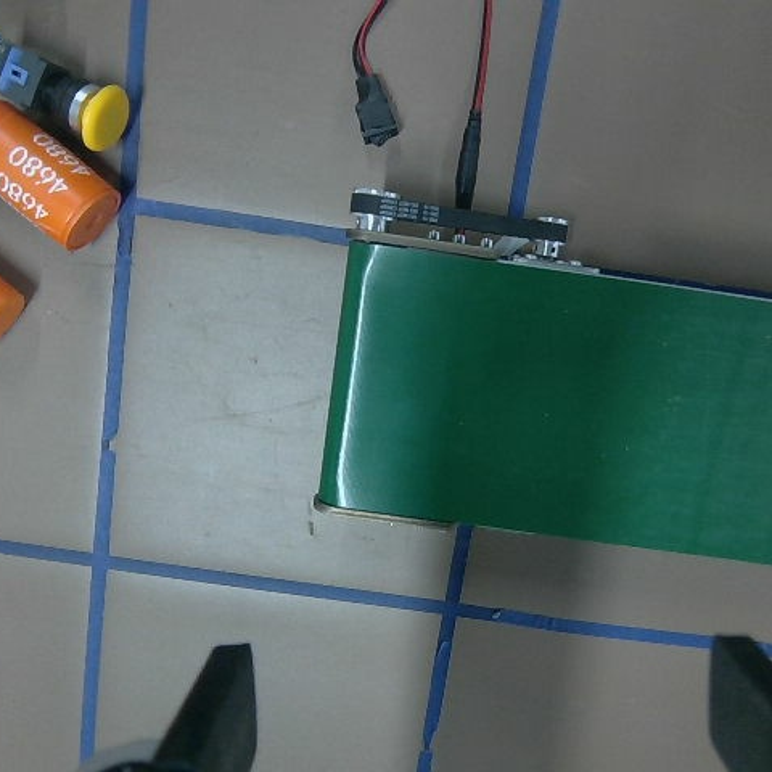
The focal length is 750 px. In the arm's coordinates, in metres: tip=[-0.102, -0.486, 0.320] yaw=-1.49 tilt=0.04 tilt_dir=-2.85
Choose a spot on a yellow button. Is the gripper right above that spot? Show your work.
Yellow button: pixel (103, 113)
Going straight down, the gripper lands at: (439, 421)
Gap right in the picture ≈ -0.186 m
Gap up in the picture ≈ 0.175 m
Picture right, in the arm's axes = (cos(yaw), sin(yaw)) = (cos(-1.49), sin(-1.49)) = (0.081, -0.997)
Picture up, in the arm's axes = (-sin(yaw), cos(yaw)) = (0.997, 0.081)
Move = gap right * picture right + gap up * picture up = -0.186 * (0.081, -0.997) + 0.175 * (0.997, 0.081) = (0.159, 0.200) m
Goal = tip + move = (-0.102, -0.486) + (0.159, 0.200) = (0.057, -0.286) m
Distance to move = sqrt(0.159^2 + 0.200^2) = 0.256 m
Lined up (within 0.02 m)? 0.256 >= 0.02, so no
